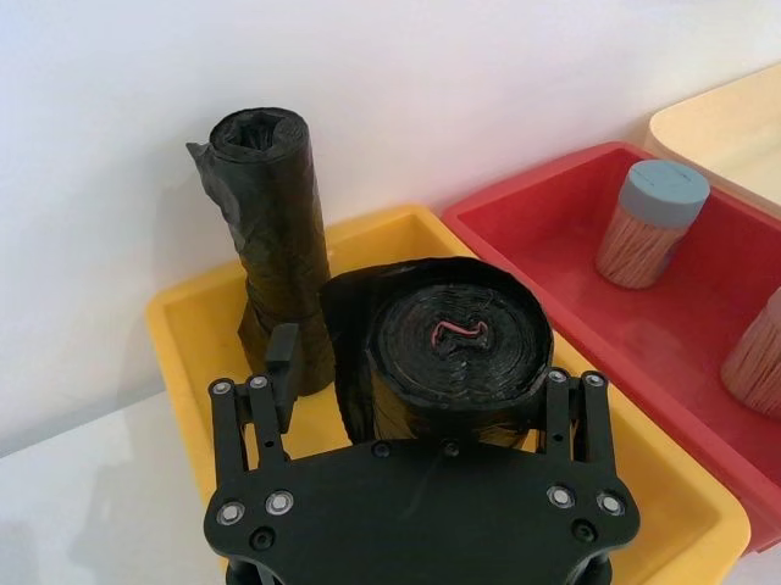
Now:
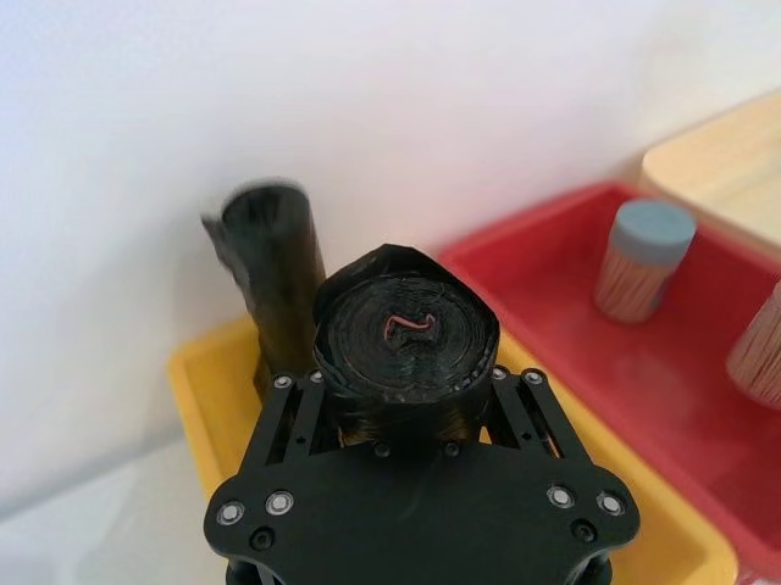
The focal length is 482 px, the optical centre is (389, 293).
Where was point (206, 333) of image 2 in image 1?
[190, 278]
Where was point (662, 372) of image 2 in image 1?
[665, 338]
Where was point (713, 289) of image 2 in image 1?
[722, 255]
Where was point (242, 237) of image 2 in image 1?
[232, 162]
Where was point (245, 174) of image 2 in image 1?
[237, 100]
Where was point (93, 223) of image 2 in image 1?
[64, 143]
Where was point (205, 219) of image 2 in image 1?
[192, 148]
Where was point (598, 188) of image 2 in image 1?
[608, 147]
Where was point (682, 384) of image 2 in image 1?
[686, 351]
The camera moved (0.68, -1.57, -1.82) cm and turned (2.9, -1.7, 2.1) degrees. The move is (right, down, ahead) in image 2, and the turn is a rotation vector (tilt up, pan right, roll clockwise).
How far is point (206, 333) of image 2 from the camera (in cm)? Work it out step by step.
Same point in image 1: (190, 278)
Lens distortion: small
Corrected for the turn = (190, 278) rotated by (-2.9, 1.7, -2.1) degrees = (207, 309)
Disparity in y = 309 - 333 = -24 px
Pixels from centre = 309 - 293 = 16 px
Depth = (focal length * move down - pixels from centre * move ahead) / disparity = (482 * (-1.57) - 16 * (-1.82)) / (-24) = (-756.74 - (-29.12)) / (-24) = -727.62 / (-24) = 30.3 cm
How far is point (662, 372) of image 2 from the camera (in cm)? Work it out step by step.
Same point in image 1: (665, 338)
Lens distortion: small
Corrected for the turn = (665, 338) rotated by (-2.9, 1.7, -2.1) degrees = (688, 353)
Disparity in x = 688 - 662 = 26 px
Pixels from centre = 688 - 389 = 299 px
Depth = (focal length * move right - pixels from centre * move ahead) / disparity = (482 * 0.68 - 299 * (-1.82)) / 26 = (327.76 - (-544.18)) / 26 = 871.94 / 26 = 33.5 cm
